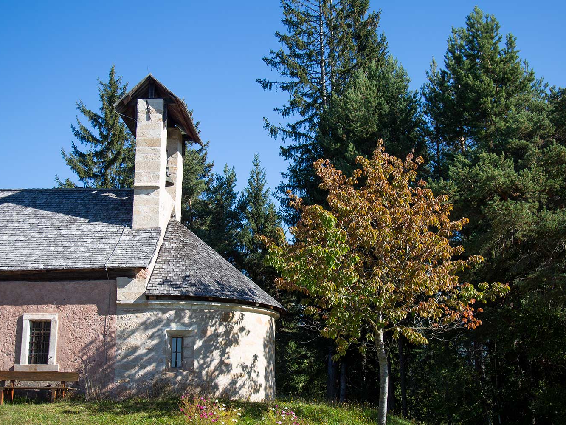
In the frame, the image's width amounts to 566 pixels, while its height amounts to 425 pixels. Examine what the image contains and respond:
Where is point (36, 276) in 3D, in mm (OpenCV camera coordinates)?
(-6854, 1778, 15945)

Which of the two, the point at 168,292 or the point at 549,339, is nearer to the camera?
the point at 168,292

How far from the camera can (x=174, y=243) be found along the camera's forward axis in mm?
17601

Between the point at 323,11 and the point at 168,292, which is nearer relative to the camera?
the point at 168,292

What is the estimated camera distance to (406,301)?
45.7ft

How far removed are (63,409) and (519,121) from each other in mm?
16149

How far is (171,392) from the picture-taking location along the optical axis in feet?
49.3

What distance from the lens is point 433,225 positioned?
13.8 m

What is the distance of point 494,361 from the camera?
21.3 metres

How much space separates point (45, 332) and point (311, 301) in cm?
756

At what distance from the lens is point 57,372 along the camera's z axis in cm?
1510

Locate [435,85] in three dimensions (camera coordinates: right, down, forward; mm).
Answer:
(6766, -5638, 24850)

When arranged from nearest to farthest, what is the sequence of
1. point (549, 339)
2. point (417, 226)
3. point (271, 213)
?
point (417, 226) → point (549, 339) → point (271, 213)

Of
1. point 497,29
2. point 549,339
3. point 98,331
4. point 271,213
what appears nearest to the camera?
point 98,331

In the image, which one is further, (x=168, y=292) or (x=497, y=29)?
(x=497, y=29)

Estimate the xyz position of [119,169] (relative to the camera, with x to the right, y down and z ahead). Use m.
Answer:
(-9.76, -2.56, 34.19)

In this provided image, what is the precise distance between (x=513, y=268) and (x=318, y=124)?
13.5 m

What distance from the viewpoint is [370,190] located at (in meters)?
13.8

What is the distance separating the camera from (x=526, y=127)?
1872 cm

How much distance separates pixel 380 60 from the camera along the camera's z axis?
30.0m

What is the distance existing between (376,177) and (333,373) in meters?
13.7

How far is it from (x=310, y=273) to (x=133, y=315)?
5.58 meters

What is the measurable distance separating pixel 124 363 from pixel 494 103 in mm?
16146
